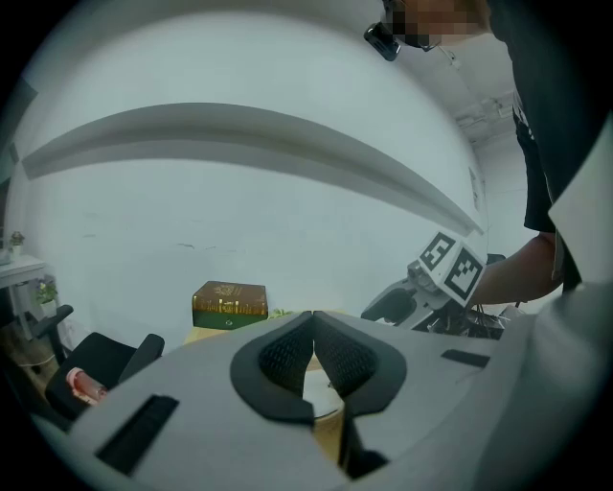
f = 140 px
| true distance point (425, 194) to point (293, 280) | 1087 mm |
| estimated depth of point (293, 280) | 606 mm |
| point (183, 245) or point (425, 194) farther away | point (425, 194) |
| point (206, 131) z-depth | 449 mm |
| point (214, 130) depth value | 460 mm |
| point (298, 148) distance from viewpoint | 590 mm |
